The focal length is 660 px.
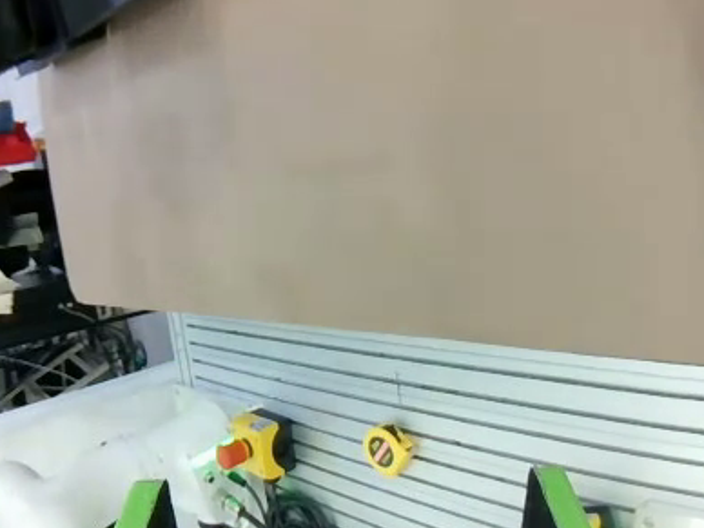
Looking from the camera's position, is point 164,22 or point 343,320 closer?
point 343,320

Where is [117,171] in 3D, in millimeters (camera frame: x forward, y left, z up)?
(844, 315, 127)

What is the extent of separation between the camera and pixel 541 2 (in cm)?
38.9

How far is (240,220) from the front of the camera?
2.172 ft

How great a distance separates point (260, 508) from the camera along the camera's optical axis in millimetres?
954

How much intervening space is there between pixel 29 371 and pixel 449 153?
357.1cm

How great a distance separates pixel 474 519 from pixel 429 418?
129 mm

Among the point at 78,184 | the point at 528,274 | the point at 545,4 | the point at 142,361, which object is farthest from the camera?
the point at 142,361

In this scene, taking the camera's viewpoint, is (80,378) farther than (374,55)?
Yes

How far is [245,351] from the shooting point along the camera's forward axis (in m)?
0.960

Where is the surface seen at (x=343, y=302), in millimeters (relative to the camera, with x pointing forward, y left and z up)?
(577, 7, -33)

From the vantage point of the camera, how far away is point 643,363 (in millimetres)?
523

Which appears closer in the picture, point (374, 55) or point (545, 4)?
point (545, 4)

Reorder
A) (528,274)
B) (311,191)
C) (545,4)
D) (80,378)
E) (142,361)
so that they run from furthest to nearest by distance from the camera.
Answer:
1. (80,378)
2. (142,361)
3. (311,191)
4. (528,274)
5. (545,4)

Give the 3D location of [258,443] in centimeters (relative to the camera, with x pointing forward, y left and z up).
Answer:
(88.4, 13.0, -24.8)

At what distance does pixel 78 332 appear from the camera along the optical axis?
10.120 feet

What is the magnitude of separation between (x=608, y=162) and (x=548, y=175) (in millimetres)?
44

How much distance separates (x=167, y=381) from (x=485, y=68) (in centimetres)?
204.4

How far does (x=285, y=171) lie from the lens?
0.598 m

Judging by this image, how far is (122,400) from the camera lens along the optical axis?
2.097m

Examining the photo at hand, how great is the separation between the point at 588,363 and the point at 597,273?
0.192 metres

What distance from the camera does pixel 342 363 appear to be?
0.808 m

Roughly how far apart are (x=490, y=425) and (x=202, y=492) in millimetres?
517
